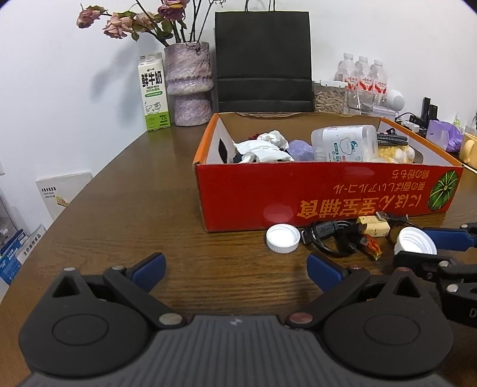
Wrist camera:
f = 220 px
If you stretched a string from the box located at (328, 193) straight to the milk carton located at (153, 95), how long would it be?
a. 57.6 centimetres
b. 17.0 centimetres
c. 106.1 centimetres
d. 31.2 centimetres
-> a
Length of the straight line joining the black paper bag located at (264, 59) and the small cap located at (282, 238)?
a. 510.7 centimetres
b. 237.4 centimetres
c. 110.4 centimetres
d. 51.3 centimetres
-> d
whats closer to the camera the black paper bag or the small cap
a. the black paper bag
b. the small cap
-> b
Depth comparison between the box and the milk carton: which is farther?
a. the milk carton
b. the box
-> a
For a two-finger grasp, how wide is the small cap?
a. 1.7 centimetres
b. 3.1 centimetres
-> b
